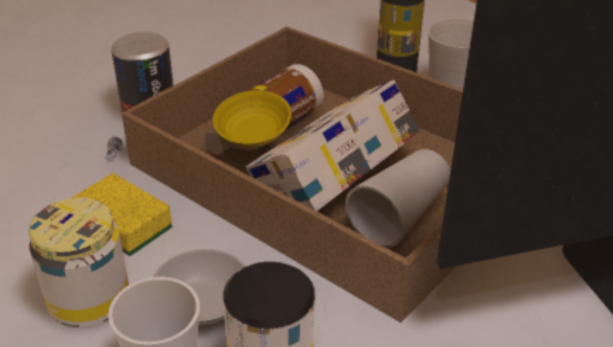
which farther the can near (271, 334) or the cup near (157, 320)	the cup
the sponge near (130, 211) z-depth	0.790 m
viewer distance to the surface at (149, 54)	0.916 m
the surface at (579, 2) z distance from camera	0.520 m
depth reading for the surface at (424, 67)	1.115 m
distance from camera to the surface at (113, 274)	0.682 m
